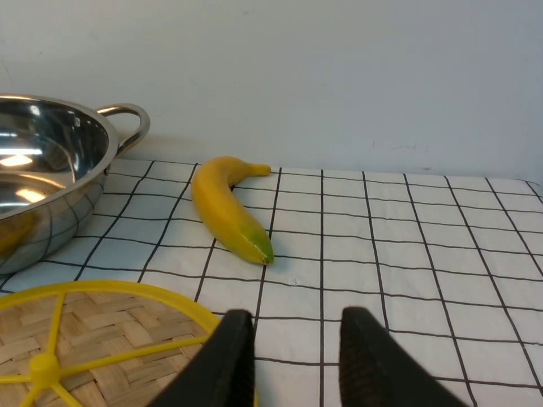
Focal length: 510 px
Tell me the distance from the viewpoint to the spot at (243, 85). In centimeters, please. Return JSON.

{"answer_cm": 56.3}

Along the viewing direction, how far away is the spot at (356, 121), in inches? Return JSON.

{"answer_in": 23.1}

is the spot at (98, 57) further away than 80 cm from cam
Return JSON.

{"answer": false}

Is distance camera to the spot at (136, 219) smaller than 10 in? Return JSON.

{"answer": false}

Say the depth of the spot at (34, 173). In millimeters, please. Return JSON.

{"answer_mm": 530}

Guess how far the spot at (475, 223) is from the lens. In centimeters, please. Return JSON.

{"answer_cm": 52.5}

